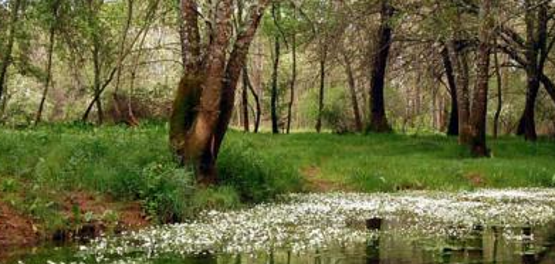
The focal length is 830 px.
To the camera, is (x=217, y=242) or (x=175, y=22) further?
(x=175, y=22)

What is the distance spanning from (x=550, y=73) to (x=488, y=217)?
120ft

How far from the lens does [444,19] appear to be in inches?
1080

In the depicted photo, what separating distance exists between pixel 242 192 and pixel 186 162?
6.51 ft

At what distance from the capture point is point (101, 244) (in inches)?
509

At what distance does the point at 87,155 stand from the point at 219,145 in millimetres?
2728

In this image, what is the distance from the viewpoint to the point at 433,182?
24199mm

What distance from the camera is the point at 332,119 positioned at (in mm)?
52331

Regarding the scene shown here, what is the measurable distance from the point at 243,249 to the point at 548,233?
5.37 metres

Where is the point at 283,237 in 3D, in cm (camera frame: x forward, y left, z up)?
(1335, -10, -168)

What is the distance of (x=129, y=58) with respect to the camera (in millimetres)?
50479

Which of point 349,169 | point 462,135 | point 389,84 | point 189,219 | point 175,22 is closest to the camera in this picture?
point 189,219

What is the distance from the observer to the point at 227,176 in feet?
61.7

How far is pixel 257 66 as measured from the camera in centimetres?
6546

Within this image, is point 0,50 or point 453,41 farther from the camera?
point 0,50

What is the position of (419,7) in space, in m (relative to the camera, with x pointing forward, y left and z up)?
(31.69, -5.45, 4.78)

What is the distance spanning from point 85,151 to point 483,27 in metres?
13.9

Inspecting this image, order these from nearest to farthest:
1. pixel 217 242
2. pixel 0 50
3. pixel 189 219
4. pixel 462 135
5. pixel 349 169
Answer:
pixel 217 242 < pixel 189 219 < pixel 349 169 < pixel 462 135 < pixel 0 50

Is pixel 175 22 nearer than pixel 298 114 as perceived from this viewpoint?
Yes

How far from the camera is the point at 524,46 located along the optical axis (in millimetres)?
33694

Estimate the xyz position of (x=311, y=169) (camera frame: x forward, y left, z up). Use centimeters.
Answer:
(2508, -103, -113)

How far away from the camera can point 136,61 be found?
157 feet

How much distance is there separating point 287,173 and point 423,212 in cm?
540
